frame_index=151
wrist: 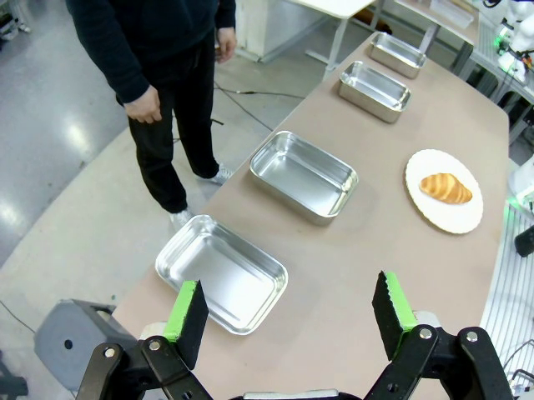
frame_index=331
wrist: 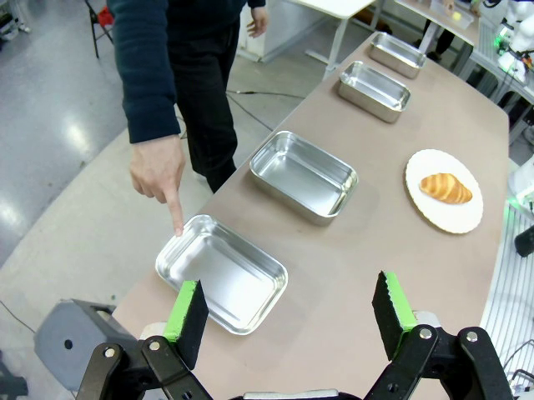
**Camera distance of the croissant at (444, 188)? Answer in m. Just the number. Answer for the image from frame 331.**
0.581

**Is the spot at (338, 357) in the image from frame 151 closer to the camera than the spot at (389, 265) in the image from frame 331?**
Yes.

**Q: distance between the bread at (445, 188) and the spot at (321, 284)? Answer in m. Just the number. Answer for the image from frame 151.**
0.351

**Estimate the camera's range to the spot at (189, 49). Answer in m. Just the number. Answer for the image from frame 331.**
0.716

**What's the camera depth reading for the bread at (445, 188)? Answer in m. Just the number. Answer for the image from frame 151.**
0.581

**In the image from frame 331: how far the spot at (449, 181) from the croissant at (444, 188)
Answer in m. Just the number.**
0.024

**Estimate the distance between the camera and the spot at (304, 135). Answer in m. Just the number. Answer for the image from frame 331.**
0.657

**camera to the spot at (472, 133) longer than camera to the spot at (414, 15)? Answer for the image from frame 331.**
No.

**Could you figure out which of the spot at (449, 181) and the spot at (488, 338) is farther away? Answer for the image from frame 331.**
spot at (449, 181)

